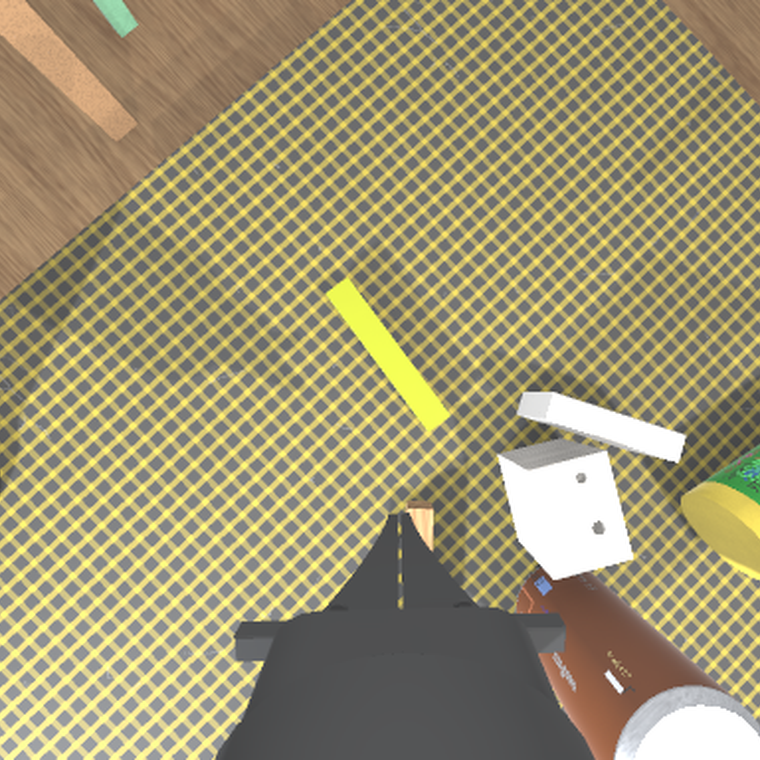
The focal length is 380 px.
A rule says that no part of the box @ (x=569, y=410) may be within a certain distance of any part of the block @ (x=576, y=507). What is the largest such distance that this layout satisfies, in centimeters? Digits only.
0.7
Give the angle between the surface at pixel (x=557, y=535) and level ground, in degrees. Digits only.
1
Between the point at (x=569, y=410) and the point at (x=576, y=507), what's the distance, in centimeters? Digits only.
5.5
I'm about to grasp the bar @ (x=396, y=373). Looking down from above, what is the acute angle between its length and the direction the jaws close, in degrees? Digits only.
54
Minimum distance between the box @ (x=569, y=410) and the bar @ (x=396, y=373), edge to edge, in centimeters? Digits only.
5.0
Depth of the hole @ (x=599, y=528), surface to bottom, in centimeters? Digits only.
1.0
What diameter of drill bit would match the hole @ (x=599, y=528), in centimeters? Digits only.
0.8
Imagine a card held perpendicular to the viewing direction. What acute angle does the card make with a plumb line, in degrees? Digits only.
88
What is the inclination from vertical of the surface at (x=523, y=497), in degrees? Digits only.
0
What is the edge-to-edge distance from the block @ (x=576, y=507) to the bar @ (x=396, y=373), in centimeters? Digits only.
4.6
